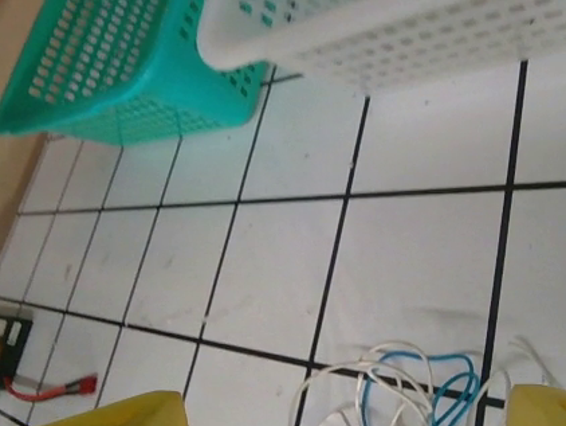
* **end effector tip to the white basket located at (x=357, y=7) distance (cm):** 16.3
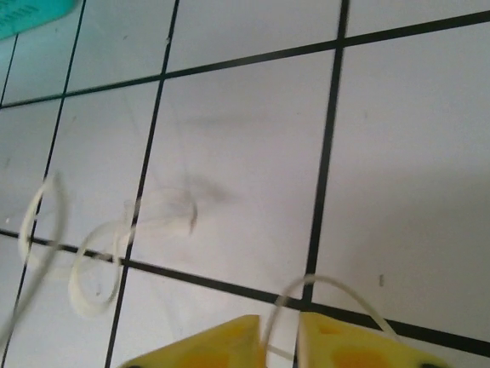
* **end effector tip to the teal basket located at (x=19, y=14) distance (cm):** 29.7
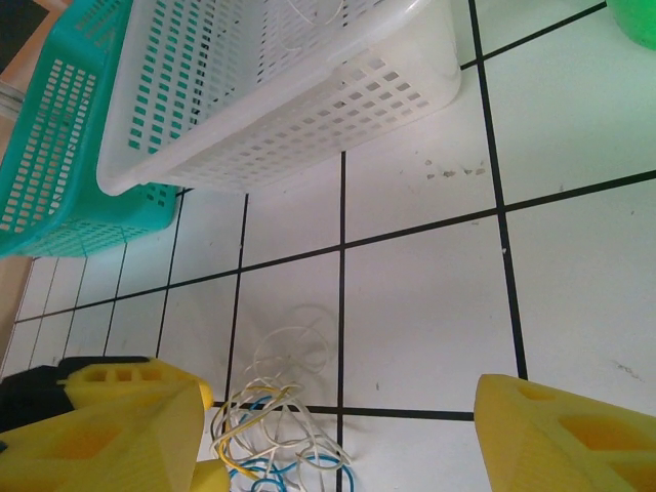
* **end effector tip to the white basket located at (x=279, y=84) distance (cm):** 13.8
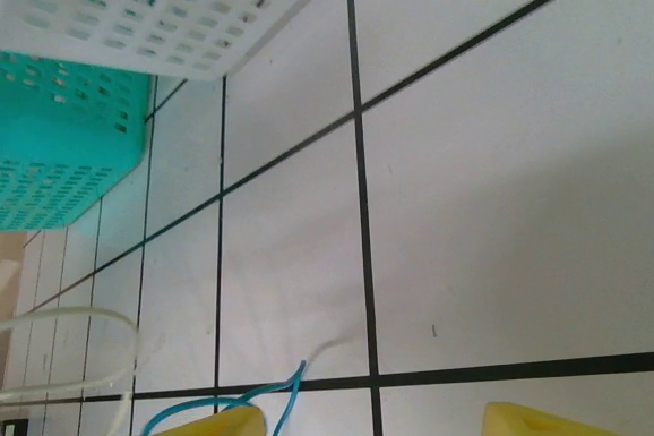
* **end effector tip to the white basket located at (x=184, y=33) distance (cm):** 19.2
